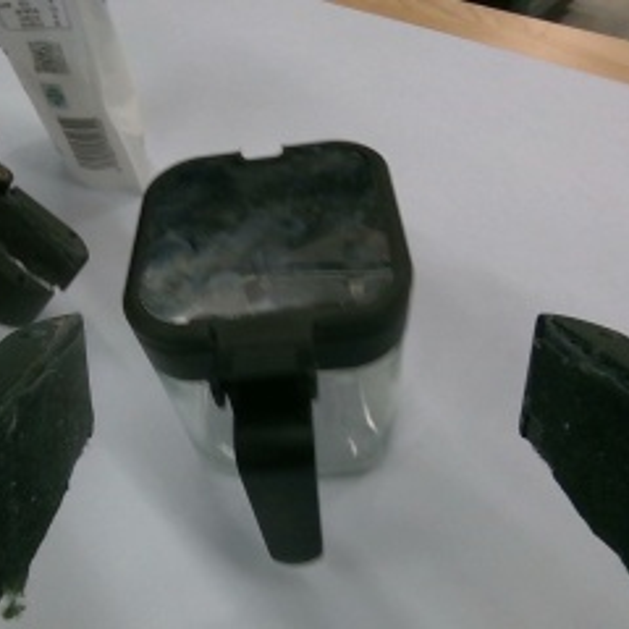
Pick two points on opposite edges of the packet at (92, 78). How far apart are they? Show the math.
Real span ~ 5.0 cm
Edge pixels: (37, 106), (124, 62)
Span in the image = sqrt((124 - 37)**2 + (106 - 62)**2) = 97 px
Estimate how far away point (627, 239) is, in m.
0.247
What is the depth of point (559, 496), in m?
0.183
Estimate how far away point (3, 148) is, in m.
0.363
